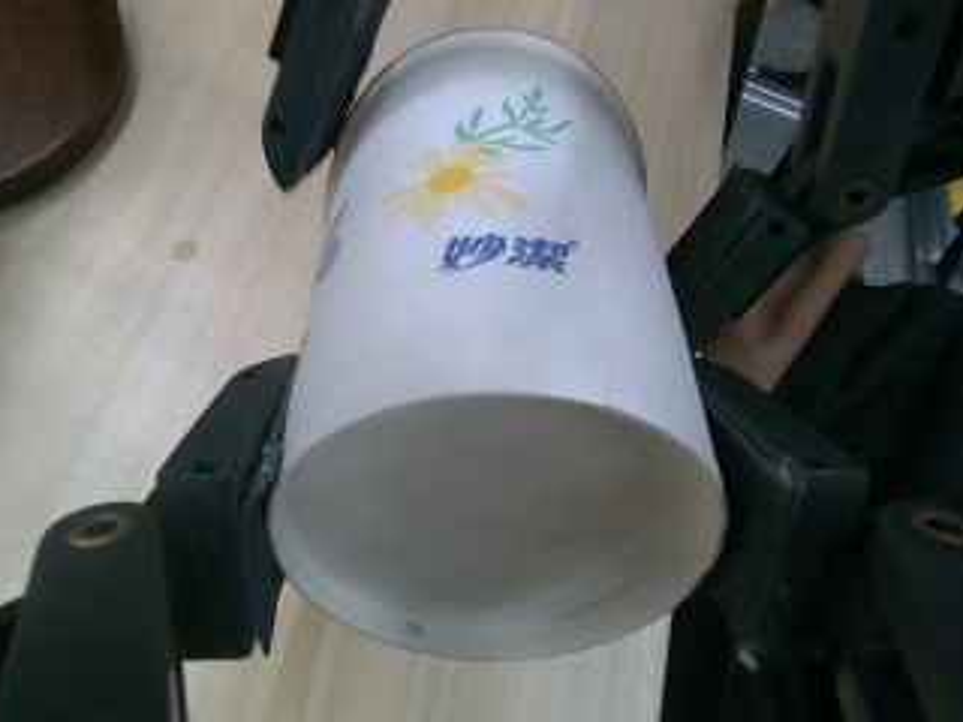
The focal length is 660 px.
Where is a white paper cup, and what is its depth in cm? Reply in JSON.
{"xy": [495, 521], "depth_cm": 6.9}
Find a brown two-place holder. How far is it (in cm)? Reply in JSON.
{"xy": [13, 64], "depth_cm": 16.7}
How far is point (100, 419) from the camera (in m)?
0.153
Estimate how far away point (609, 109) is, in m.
0.096
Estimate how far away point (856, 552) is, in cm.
6.5
